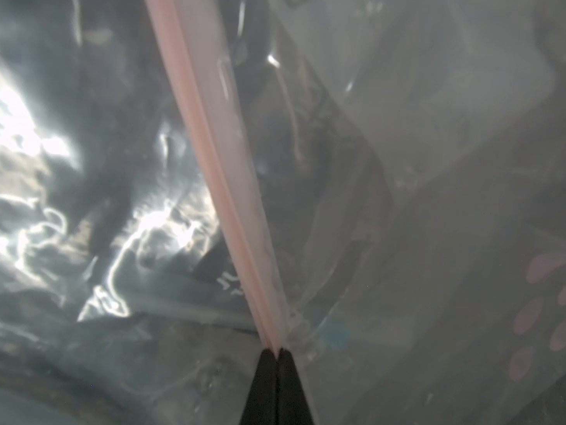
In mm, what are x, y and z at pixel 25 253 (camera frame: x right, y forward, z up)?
(-65, 65, -10)

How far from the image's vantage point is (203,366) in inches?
3.76

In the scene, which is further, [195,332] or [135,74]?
[195,332]

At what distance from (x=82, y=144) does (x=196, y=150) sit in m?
0.026

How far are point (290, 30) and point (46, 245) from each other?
81mm

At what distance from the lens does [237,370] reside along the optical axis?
0.330ft

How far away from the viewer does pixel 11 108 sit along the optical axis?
2.20 inches

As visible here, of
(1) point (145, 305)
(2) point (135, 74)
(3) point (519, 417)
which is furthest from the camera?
(3) point (519, 417)

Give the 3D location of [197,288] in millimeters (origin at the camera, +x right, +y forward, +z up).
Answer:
(-28, 85, -23)

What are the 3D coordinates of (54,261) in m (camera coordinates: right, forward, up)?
(-0.060, 0.067, -0.012)

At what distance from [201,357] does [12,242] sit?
0.208 feet

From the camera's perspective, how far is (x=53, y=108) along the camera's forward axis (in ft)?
0.189

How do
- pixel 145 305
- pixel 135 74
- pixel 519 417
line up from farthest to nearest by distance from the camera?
pixel 519 417, pixel 145 305, pixel 135 74

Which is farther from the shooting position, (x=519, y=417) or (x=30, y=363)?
(x=519, y=417)

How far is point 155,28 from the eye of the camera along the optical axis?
58 mm

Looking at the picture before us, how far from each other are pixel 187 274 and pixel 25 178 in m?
0.045

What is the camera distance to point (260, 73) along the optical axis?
70mm

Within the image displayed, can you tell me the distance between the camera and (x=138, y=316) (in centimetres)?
8.1

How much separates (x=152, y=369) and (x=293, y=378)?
0.167 ft

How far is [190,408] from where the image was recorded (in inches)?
3.91

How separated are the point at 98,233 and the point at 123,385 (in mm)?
52

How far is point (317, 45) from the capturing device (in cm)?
7.1

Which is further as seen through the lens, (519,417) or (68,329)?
(519,417)
